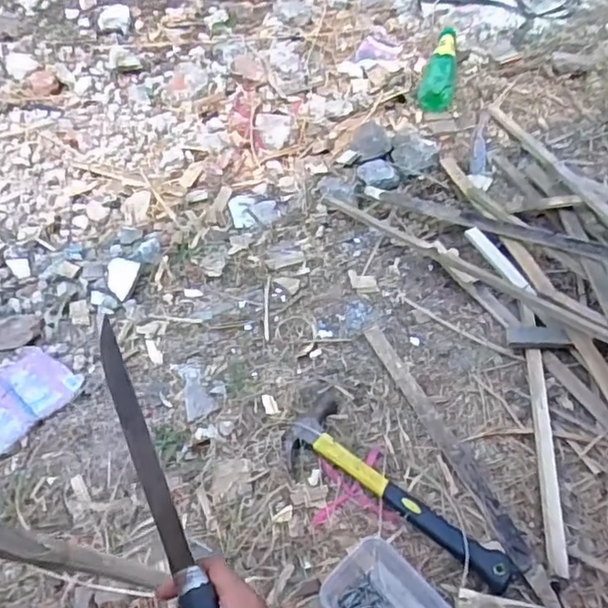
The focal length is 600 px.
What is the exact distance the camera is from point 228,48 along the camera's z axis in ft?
3.77

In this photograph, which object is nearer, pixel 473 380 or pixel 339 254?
pixel 473 380

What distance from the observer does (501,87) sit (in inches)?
42.27

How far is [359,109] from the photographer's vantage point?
3.419 feet

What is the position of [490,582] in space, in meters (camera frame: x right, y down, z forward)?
(0.172, 0.257, 0.556)

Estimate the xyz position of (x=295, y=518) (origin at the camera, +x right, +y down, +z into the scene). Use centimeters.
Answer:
(-0.9, 22.3, 62.7)

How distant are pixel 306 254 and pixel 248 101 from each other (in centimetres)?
36.5

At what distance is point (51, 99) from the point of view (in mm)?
1092

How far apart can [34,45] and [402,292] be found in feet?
2.91

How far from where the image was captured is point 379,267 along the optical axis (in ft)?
2.81

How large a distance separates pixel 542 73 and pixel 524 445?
2.410 feet

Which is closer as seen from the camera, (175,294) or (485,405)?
(485,405)

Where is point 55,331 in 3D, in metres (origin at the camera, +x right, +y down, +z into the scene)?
(-0.340, 0.037, 0.824)

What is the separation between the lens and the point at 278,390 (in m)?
0.73

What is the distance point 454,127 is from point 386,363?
50.7 centimetres

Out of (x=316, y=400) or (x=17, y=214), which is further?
(x=17, y=214)

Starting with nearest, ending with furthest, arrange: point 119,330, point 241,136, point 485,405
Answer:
1. point 485,405
2. point 119,330
3. point 241,136

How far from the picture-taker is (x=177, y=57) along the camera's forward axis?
1.14 m

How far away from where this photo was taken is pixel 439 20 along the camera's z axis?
3.924ft

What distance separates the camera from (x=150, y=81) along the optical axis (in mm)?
1116

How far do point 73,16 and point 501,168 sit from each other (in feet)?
2.95

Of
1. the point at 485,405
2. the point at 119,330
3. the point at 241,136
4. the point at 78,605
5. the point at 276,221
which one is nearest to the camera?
the point at 78,605

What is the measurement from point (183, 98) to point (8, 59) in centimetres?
35.4
